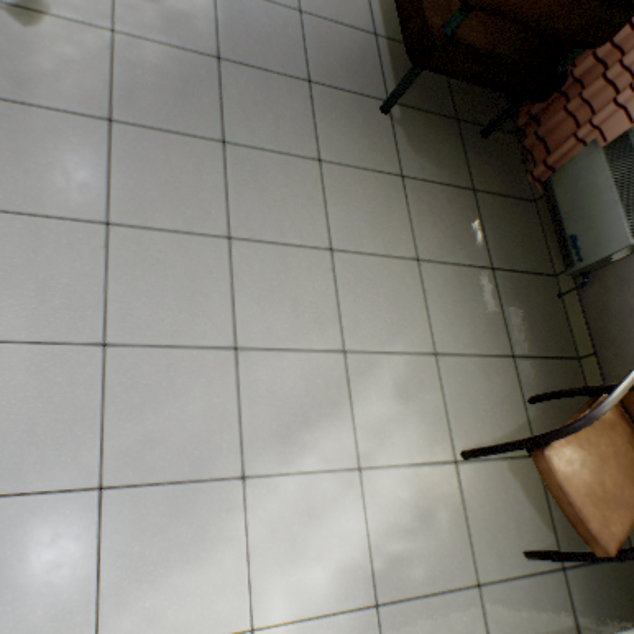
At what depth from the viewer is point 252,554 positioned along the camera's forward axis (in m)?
1.86

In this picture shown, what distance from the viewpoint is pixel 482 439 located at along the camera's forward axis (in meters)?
2.50

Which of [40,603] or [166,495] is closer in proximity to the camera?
[40,603]

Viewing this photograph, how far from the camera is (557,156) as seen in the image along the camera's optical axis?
2993mm

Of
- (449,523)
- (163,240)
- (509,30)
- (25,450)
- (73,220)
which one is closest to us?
(25,450)

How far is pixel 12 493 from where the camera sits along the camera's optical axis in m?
1.60

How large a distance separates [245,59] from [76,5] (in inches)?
31.7

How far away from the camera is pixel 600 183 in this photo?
2816 mm

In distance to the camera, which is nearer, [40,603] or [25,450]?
[40,603]

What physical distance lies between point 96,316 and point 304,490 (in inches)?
40.5

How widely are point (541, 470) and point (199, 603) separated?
134 cm

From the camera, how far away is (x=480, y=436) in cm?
250

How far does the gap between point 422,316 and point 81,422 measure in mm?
1609

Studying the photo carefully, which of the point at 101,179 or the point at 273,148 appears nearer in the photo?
the point at 101,179

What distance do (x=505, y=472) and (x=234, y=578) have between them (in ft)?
4.46

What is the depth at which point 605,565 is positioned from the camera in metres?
2.57

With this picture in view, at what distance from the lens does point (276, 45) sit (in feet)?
9.19

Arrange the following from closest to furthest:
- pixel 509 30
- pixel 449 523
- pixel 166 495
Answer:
pixel 166 495 < pixel 449 523 < pixel 509 30

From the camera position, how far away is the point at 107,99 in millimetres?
2234

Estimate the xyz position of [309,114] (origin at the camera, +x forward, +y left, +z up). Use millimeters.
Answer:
(2734, 45, 1051)

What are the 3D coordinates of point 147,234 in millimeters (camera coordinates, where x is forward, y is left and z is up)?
(2102, 695, 335)

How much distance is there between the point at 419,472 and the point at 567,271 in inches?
57.7

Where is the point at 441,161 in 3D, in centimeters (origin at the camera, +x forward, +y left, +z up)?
(306, -70, 89)
